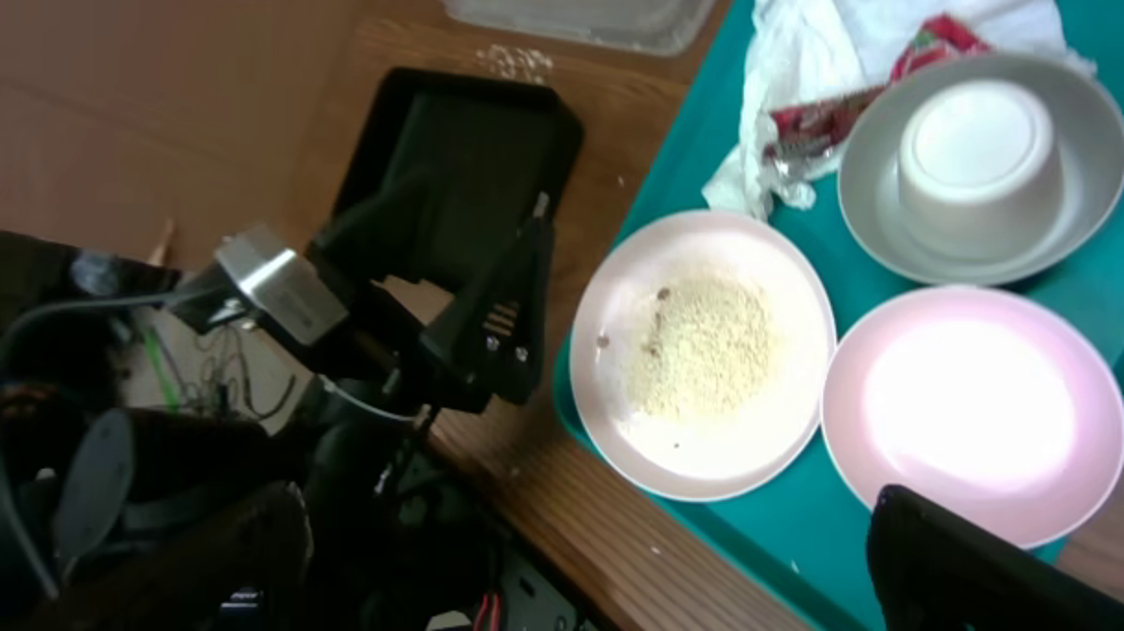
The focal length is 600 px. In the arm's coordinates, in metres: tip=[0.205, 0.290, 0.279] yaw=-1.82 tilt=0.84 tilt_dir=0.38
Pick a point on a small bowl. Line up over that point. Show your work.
Small bowl: pixel (979, 152)
Where the gripper would land: (864, 459)
Error right in the picture ≈ 0.066 m
Error up in the picture ≈ 0.130 m
Picture right, in the arm's axes = (cos(yaw), sin(yaw)) = (cos(-1.82), sin(-1.82)) = (-0.247, -0.969)
Picture up, in the arm's axes = (-sin(yaw), cos(yaw)) = (0.969, -0.247)
Move = error right · picture right + error up · picture up = 0.066 · (-0.247, -0.969) + 0.130 · (0.969, -0.247) = (0.110, -0.096) m
Goal = tip + move = (0.205, 0.290) + (0.110, -0.096) = (0.315, 0.194) m
Distance to move = √(0.110² + (-0.096)²) = 0.146 m
Lined up already (within 0.02 m)? 0.146 ≥ 0.02, so no
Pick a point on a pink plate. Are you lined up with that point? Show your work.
Pink plate: pixel (973, 416)
Where the gripper would land: (864, 459)
Error right in the picture ≈ 0.050 m
Error up in the picture ≈ 0.022 m
Picture right, in the arm's axes = (cos(yaw), sin(yaw)) = (cos(-1.82), sin(-1.82)) = (-0.247, -0.969)
Picture up, in the arm's axes = (-sin(yaw), cos(yaw)) = (0.969, -0.247)
Move = error right · picture right + error up · picture up = 0.050 · (-0.247, -0.969) + 0.022 · (0.969, -0.247) = (0.009, -0.054) m
Goal = tip + move = (0.205, 0.290) + (0.009, -0.054) = (0.214, 0.236) m
Distance to move = √(0.009² + (-0.054)²) = 0.055 m
Lined up (within 0.02 m)? 0.055 ≥ 0.02, so no
